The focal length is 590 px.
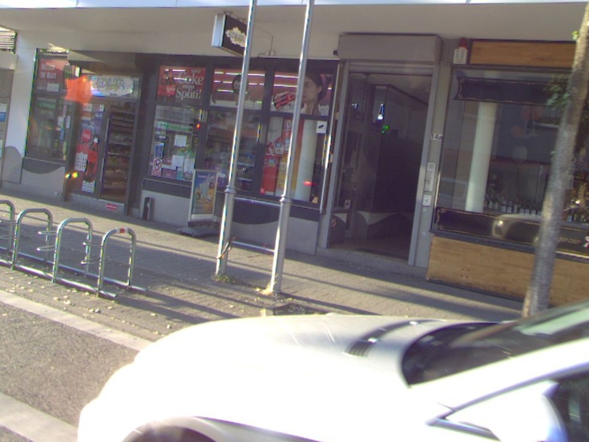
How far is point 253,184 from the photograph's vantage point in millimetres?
12292

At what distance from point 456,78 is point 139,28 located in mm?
6313

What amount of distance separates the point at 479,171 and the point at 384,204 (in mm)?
3625

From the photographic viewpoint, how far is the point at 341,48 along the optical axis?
374 inches

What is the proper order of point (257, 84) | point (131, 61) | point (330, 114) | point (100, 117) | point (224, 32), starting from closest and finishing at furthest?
point (224, 32) → point (330, 114) → point (257, 84) → point (131, 61) → point (100, 117)

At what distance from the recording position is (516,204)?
12718mm

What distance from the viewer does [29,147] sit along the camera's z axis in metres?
14.0

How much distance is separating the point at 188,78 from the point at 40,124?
441 cm

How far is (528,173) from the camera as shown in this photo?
12.5 metres

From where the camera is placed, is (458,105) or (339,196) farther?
(339,196)

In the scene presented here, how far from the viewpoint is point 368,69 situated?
9632 mm

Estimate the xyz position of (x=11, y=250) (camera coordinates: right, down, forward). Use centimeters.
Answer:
(-356, 35, 764)

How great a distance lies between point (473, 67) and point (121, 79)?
7.45 m

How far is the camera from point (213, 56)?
1126cm

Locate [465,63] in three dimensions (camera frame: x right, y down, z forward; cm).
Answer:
(259, -230, 870)

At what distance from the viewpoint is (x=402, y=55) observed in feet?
29.6

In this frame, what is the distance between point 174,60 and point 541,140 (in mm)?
7840

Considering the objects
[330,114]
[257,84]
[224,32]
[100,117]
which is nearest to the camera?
[224,32]

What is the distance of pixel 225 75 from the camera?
11079 millimetres

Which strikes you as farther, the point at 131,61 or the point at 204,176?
the point at 131,61

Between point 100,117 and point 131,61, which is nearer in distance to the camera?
point 131,61

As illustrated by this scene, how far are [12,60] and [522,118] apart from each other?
11819 millimetres

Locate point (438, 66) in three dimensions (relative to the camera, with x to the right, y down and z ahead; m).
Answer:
(2.26, -2.32, 9.01)
